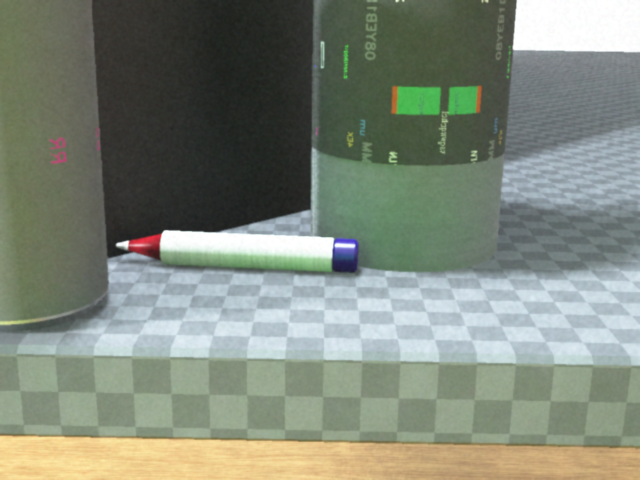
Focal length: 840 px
Input: From where this photo was taken, how far away is the marker @ (249, 251)?
A. 48 centimeters B. 30 centimeters
Output: B
Input: Is the spot at pixel (438, 150) or is the spot at pixel (35, 193) the farther one from the camera?
A. the spot at pixel (438, 150) B. the spot at pixel (35, 193)
Output: A
Input: Could you estimate how far the spot at pixel (118, 156) is from the camera?
A. 60 centimeters B. 16 centimeters C. 31 centimeters
Output: C
Input: Tell me how far into the scene the spot at pixel (337, 332) sits, measured from the camera.
A. 25 centimeters B. 14 centimeters C. 7 centimeters D. 4 centimeters
Output: A
Input: Length of the straight line joining the marker @ (249, 251) and the spot at pixel (118, 156)?
A. 4 centimeters B. 6 centimeters C. 10 centimeters D. 17 centimeters
Output: B
Input: What's the range from the camera to the spot at pixel (139, 95)?
A. 7 centimeters B. 15 centimeters C. 64 centimeters D. 31 centimeters
Output: D
Input: Guess how far the spot at pixel (461, 153) is from the lens.
A. 124 centimeters B. 30 centimeters C. 61 centimeters
Output: B
